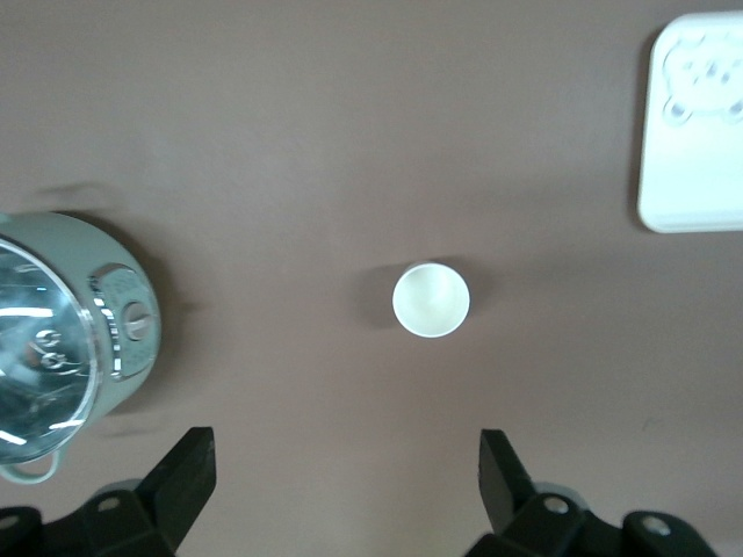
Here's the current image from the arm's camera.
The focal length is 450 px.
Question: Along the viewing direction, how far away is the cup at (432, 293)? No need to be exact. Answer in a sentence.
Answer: The picture puts the cup at (432, 293) at a depth of 518 millimetres.

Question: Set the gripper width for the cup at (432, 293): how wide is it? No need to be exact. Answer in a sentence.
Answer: Edge to edge, the cup at (432, 293) spans 85 millimetres.

